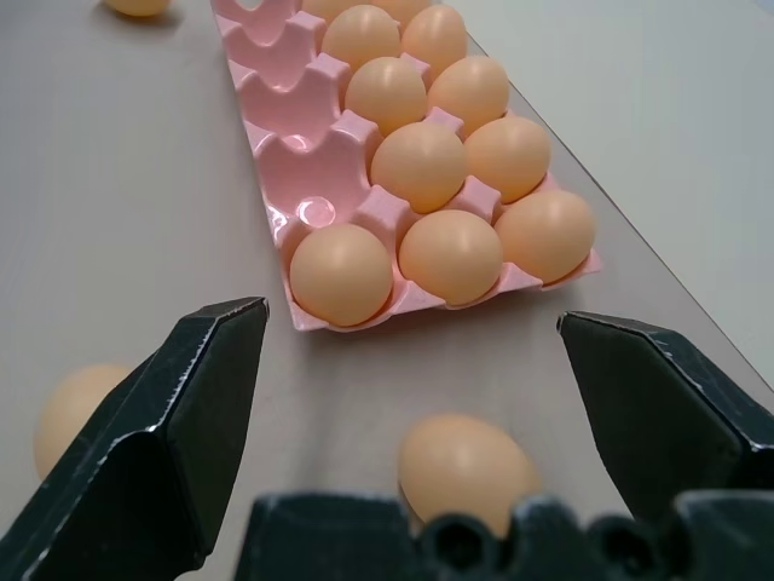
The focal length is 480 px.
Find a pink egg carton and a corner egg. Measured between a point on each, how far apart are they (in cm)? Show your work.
Pink egg carton: pixel (312, 148), depth ≈ 21.4 cm
Corner egg: pixel (496, 157), depth ≈ 22.4 cm
Gap in the image plane ≈ 8.5 cm
Depth gap = 22.4 − 21.4 = 1.0 cm
Total distance = √(gap in the image plane² + depth gap²) = √(8.5² + 1.0²) = 8.6 cm
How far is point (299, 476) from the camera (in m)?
0.15
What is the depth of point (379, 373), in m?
0.18
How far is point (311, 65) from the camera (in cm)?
24.4
